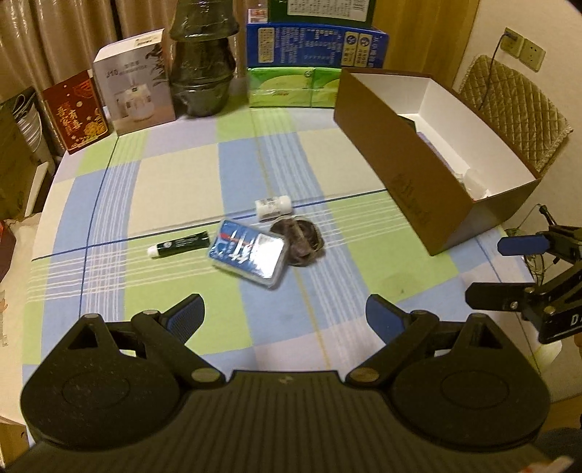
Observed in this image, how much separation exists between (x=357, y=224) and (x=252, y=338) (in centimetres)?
20.9

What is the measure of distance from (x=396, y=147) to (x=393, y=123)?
0.036 metres

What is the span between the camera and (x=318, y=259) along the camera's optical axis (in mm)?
337

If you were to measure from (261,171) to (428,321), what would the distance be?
37.3cm

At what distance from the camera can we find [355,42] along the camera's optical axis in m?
0.422

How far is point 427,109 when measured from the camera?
0.534 m

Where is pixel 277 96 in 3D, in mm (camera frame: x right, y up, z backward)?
(-17, 280, -511)

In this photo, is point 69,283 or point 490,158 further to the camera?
point 490,158

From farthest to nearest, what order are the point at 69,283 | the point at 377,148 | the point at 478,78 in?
the point at 478,78
the point at 377,148
the point at 69,283

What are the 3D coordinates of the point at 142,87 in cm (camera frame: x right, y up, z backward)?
(-27.2, 27.4, -40.9)

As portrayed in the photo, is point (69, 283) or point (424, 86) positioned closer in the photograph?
point (69, 283)

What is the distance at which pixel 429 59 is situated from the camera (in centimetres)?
70.0

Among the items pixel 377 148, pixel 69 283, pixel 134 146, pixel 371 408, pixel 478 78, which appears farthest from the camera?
pixel 478 78

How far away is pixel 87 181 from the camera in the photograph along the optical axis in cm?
39.6

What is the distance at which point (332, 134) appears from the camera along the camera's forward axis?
49.1 cm

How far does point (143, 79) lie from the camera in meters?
0.399

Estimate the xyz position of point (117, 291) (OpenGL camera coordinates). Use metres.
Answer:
(-0.215, -0.076, -0.293)

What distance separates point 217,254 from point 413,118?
54.6 cm

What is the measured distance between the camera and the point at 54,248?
31.4 cm

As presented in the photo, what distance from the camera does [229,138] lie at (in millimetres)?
469

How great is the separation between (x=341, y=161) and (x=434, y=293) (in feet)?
0.864

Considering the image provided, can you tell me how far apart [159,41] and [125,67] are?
0.078 m

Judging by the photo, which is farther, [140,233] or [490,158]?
[490,158]
